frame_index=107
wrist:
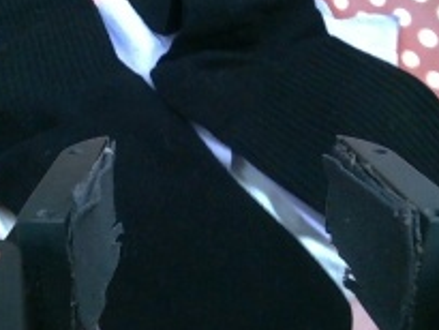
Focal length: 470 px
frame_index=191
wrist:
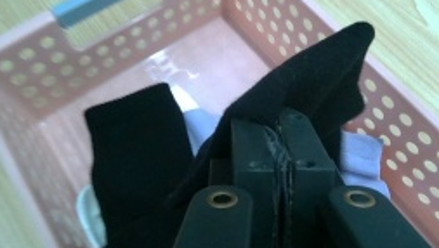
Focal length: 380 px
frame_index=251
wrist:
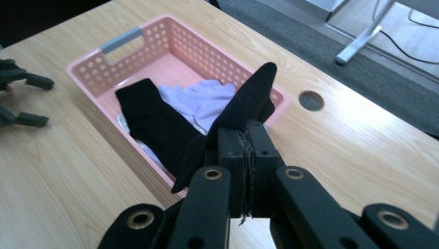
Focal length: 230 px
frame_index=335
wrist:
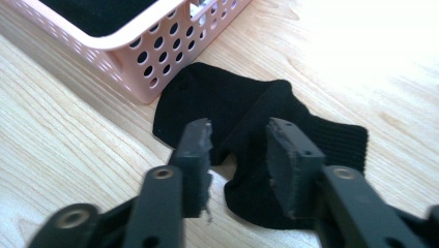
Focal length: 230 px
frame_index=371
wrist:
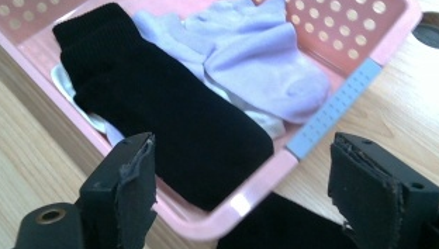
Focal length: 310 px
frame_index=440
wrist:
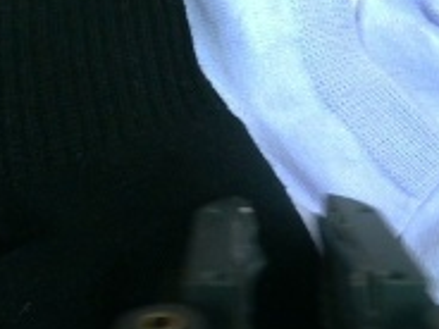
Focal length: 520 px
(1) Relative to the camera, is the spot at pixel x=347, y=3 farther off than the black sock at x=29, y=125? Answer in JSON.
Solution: {"answer": true}
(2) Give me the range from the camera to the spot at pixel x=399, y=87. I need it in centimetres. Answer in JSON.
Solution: {"answer_cm": 12.8}
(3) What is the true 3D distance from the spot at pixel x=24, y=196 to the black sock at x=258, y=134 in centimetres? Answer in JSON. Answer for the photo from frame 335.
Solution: {"answer_cm": 17.9}
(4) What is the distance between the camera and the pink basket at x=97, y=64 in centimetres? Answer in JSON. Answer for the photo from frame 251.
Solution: {"answer_cm": 38.5}
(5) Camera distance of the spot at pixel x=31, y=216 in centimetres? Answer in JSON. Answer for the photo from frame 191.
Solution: {"answer_cm": 19.6}
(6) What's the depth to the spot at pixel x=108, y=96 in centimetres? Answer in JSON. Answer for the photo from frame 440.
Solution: {"answer_cm": 10.7}
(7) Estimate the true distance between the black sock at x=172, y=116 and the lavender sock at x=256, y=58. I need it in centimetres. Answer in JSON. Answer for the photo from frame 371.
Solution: {"answer_cm": 9.0}
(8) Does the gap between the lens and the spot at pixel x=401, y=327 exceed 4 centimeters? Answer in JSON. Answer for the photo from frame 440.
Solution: {"answer": true}
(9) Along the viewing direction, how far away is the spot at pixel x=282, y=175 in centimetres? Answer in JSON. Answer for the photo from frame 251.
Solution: {"answer_cm": 7.0}
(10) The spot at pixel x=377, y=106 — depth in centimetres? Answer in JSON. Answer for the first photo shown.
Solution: {"answer_cm": 20.2}
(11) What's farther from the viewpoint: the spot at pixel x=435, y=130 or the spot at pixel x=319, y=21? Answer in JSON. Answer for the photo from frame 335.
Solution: {"answer": "spot at pixel x=319, y=21"}
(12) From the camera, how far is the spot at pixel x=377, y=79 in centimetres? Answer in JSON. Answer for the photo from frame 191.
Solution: {"answer_cm": 22.7}
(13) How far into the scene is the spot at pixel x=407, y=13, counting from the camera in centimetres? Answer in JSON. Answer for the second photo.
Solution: {"answer_cm": 34.2}
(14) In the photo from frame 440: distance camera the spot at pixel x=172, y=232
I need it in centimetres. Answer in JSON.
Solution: {"answer_cm": 9.6}
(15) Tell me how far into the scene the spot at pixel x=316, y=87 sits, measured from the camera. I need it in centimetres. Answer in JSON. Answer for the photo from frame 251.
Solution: {"answer_cm": 45.1}
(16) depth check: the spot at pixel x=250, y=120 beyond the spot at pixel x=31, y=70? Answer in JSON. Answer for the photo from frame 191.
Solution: {"answer": false}
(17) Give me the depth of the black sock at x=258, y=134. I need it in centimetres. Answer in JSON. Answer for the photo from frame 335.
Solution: {"answer_cm": 16.8}
